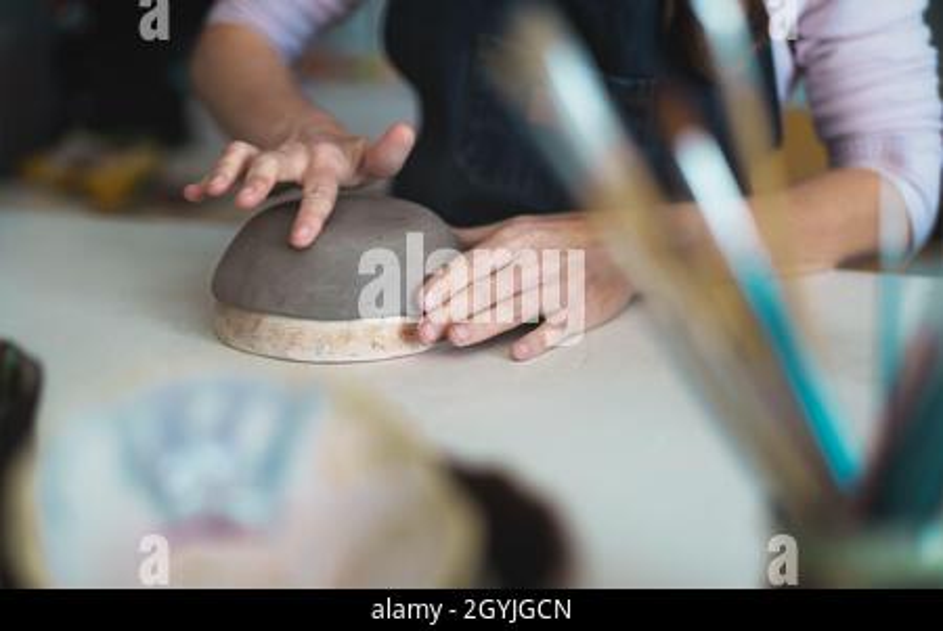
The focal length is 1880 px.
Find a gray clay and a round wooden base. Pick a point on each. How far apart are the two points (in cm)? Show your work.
Gray clay: at (323, 260), depth ~ 124.7 cm
Round wooden base: at (317, 336), depth ~ 126.7 cm
Offset across the image ~ 5.1 cm
Depth offset = 126.7 - 124.7 = 2.0 cm
Total distance = sqrt(offset across the image**2 + depth offset**2) = sqrt(5.1**2 + 2.0**2) = 5.5 cm
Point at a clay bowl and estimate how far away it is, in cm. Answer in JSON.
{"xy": [330, 281], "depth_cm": 124.3}
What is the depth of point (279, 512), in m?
1.12
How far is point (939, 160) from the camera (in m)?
1.48
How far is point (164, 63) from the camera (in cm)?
170.2
